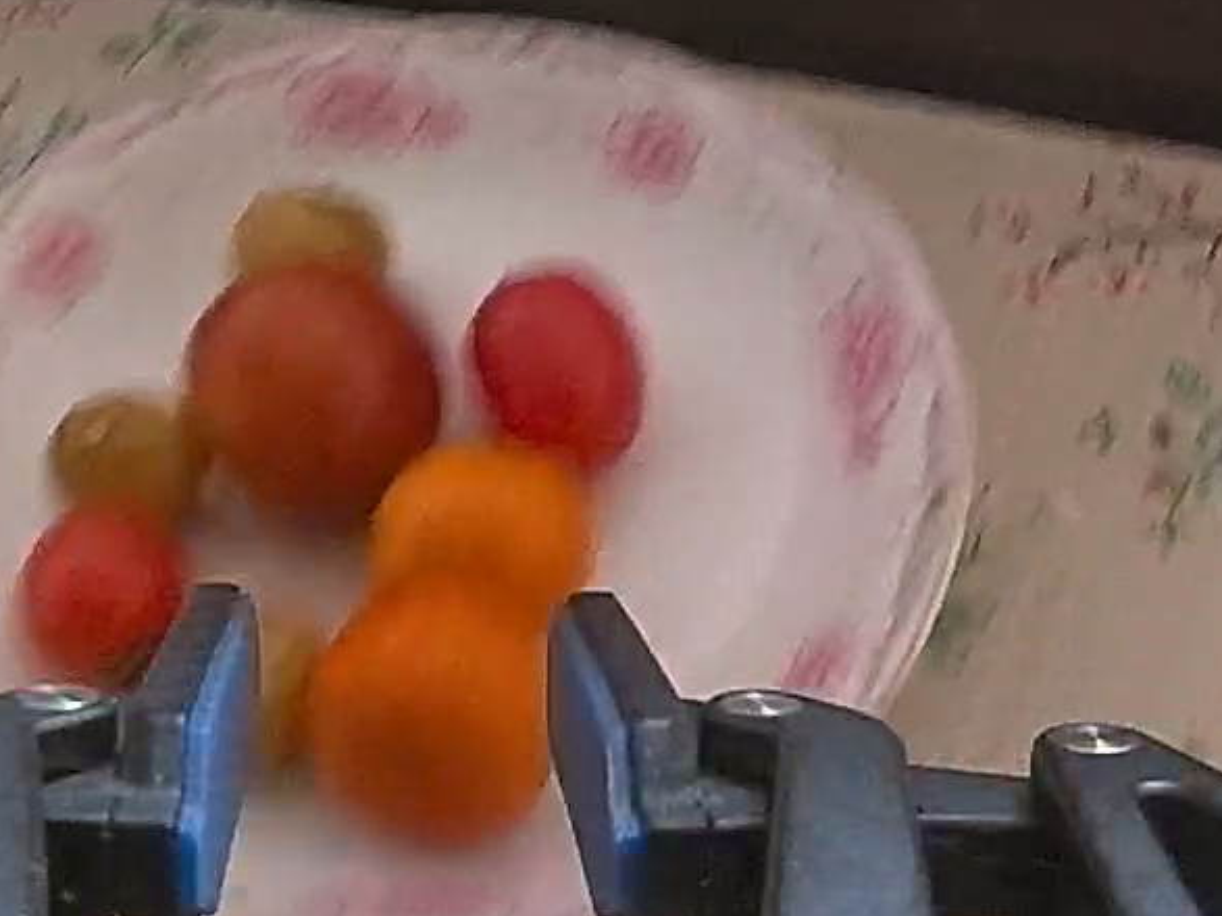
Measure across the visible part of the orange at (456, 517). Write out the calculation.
Actual size ~ 3.1 cm
Edge pixels: (384, 494), (588, 560)
Size in pixels = sqrt((588 - 384)**2 + (560 - 494)**2) = 214 px
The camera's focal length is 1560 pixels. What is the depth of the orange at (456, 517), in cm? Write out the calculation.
Depth = focal length * actual size / size in pixels = 1560 * 3.1 / 214 = 22.6 cm
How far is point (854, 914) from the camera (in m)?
0.07
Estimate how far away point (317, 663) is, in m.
0.21
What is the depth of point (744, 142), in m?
0.27
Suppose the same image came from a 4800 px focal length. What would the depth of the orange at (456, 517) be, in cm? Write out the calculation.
Depth = focal length * actual size / size in pixels = 4800 * 3.1 / 214 = 69.5 cm
